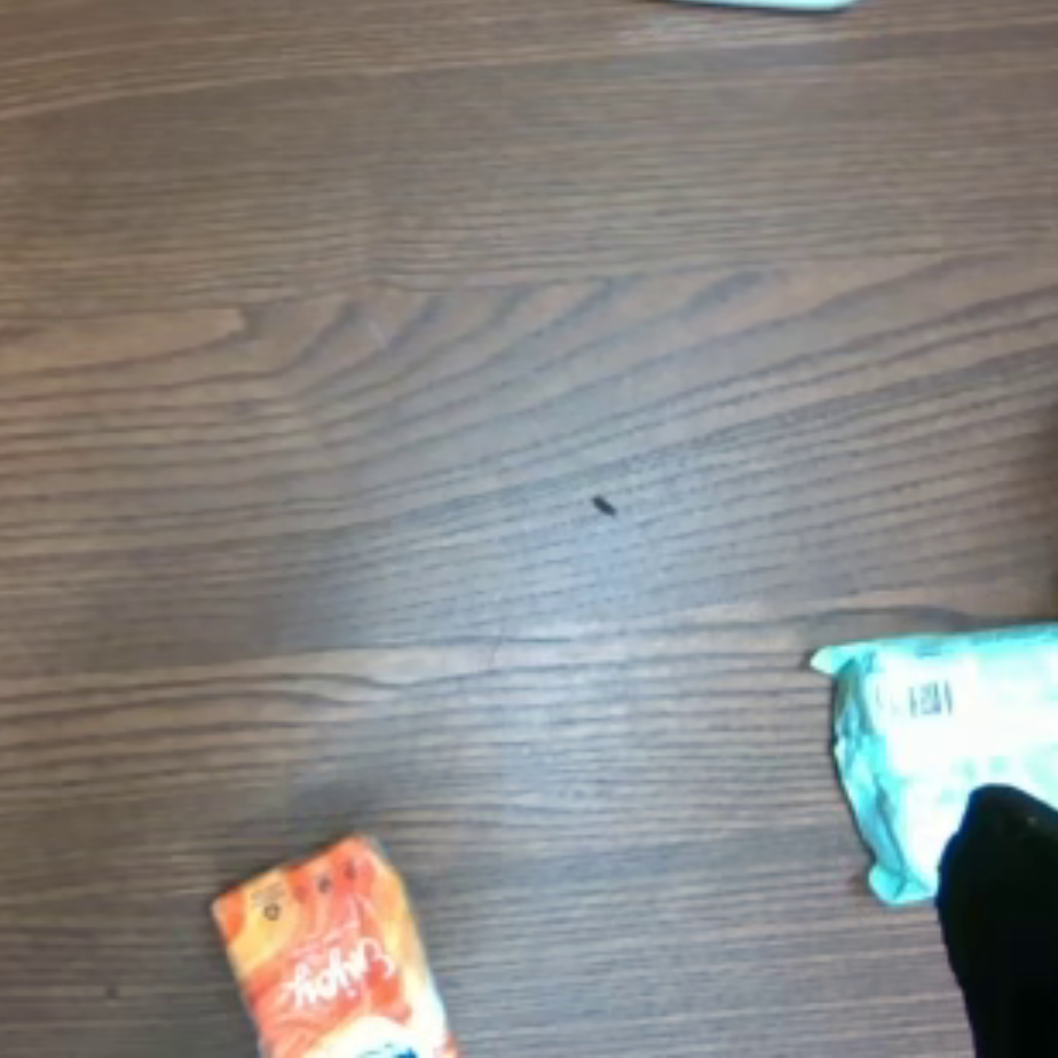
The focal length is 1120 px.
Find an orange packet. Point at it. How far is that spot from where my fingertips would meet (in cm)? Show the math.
Where the fingertips would meet: at (387, 838), depth ≈ 9.5 cm
Orange packet: at (317, 922), depth ≈ 32.2 cm
Ahead = object depth - fingertip depth = 32.2 - 9.5 = 22.7 cm
Right of the fingertips ≈ -2.2 cm
Down from the fingertips ≈ 10.5 cm
Distance = √(ahead² + right² + down²) = √(22.7² + (-2.2)² + 10.5²) = 25.1 cm
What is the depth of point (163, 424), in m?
0.39
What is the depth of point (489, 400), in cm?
39.0
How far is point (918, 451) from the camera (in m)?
0.39
